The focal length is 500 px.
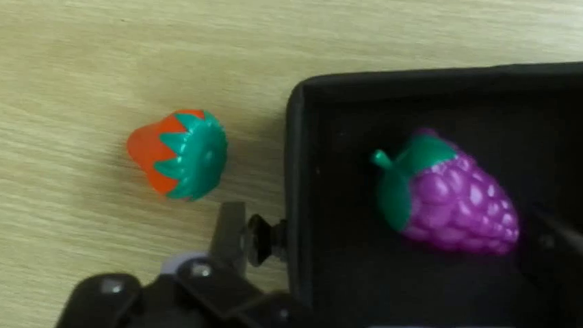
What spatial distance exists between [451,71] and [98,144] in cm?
18.1

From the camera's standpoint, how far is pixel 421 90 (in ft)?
0.71

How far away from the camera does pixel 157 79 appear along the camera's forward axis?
0.863 ft

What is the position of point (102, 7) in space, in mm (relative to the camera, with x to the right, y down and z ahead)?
(-99, -82, 262)

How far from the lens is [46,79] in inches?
10.44

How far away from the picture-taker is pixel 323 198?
0.26 metres

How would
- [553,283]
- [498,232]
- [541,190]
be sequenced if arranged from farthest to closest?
1. [541,190]
2. [498,232]
3. [553,283]

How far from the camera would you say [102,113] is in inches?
10.42

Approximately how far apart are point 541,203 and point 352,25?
132 mm

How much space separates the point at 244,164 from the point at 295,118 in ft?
0.25

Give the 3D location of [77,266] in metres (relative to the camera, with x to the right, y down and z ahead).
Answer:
(-0.114, 0.055, 0.268)

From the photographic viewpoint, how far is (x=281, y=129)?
26.1 centimetres

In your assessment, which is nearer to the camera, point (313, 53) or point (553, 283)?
point (553, 283)

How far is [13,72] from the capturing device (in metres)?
0.27

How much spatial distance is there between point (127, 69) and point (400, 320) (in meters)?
0.19

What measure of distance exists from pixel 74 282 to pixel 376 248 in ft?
0.53

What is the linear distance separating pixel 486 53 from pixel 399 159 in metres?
0.08

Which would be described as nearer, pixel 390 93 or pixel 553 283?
pixel 553 283

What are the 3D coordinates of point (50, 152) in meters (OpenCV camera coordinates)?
(-0.128, -0.006, 0.267)

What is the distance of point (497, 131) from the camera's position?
0.829ft

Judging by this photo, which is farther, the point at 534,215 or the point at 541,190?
the point at 541,190

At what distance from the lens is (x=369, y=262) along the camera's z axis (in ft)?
0.84

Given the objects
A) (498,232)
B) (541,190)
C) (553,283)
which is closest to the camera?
(553,283)
